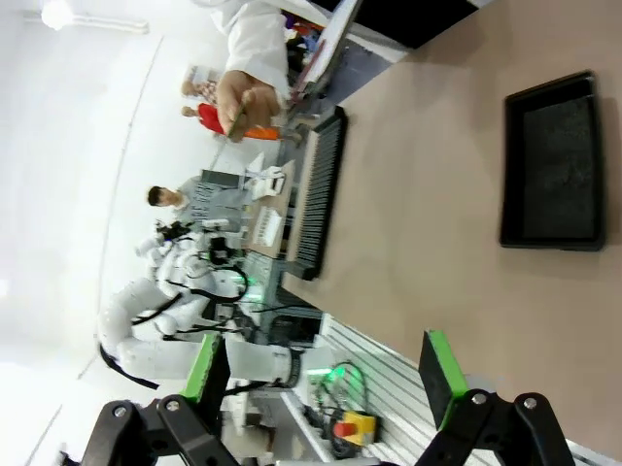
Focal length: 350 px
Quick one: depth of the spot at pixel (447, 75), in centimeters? Roughly 53.2 cm
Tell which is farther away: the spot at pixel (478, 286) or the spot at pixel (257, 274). The spot at pixel (257, 274)
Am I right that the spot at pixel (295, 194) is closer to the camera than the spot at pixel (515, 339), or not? Nope
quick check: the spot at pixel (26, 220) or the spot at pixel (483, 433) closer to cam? The spot at pixel (483, 433)
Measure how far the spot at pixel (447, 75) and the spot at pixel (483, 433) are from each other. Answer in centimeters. Roughly 58.7 cm
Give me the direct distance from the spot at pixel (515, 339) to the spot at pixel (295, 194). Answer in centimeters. Roughly 177.8 cm
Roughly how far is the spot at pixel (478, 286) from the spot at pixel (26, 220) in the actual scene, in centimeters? Roughly 589.4 cm
